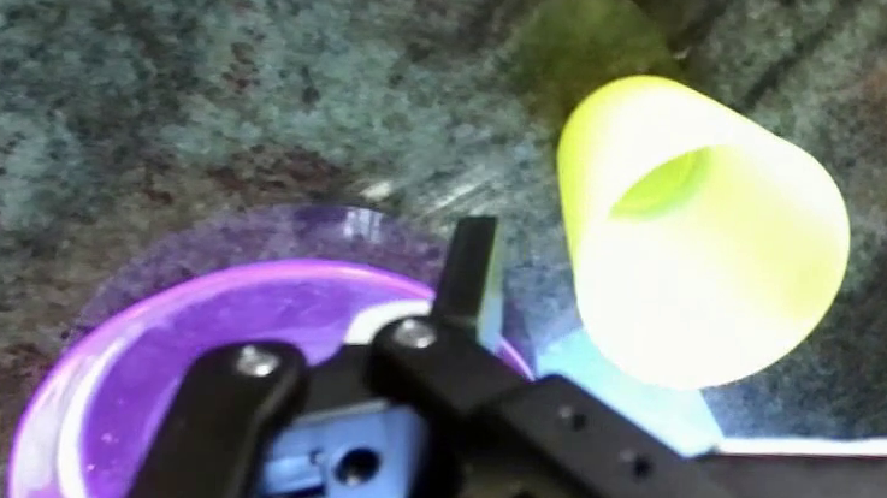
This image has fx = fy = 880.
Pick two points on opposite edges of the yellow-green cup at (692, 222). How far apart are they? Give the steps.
Physical size ~ 7.5 cm
Edge pixels: (615, 363), (750, 120)
Size in the image = sqrt((750 - 615)**2 + (363 - 120)**2) = 278 px
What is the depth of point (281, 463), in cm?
9.5
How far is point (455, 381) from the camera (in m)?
0.10
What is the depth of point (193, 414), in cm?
9.8
